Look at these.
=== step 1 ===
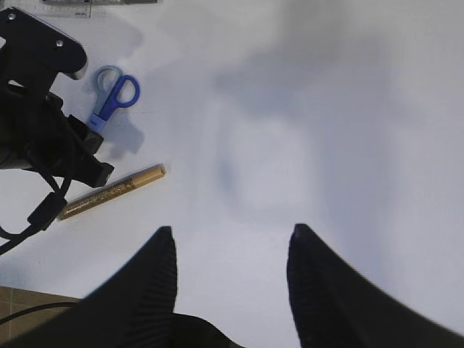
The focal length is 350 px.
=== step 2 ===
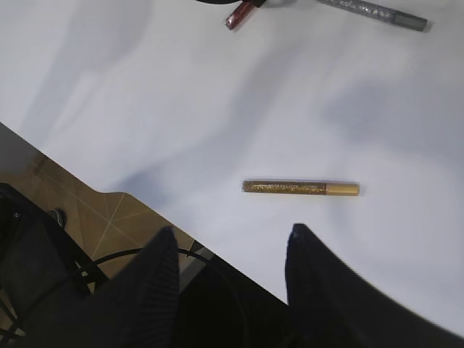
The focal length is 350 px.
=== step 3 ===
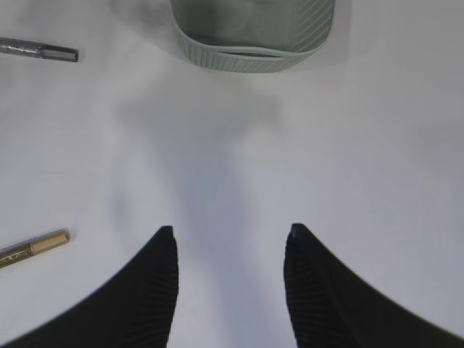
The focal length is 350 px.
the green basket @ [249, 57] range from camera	32.3 centimetres.
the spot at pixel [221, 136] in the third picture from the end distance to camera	36.9 centimetres.
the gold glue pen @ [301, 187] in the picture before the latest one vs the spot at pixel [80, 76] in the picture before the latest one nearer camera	The gold glue pen @ [301, 187] in the picture before the latest one.
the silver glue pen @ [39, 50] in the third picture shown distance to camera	36.2 centimetres.
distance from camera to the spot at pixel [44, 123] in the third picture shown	36.4 centimetres.
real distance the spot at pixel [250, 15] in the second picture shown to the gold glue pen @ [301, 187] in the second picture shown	22.8 centimetres.
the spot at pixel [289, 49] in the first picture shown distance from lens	35.6 centimetres.
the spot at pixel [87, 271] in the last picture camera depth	35.7 centimetres.
